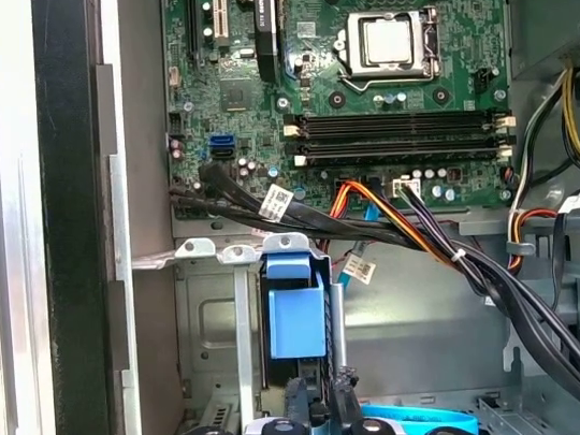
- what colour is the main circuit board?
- the circuit board is green.
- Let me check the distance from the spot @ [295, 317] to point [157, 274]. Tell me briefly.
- roughly 13.7 centimetres
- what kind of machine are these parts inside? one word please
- computer
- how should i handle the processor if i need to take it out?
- release the lever first, then lift it gently by its edges without touching the contacts.
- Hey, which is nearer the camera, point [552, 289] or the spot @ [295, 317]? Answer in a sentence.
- Pretty sure it's the spot @ [295, 317].
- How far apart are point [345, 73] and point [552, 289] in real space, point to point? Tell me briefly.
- Somewhere around 19.6 centimetres.
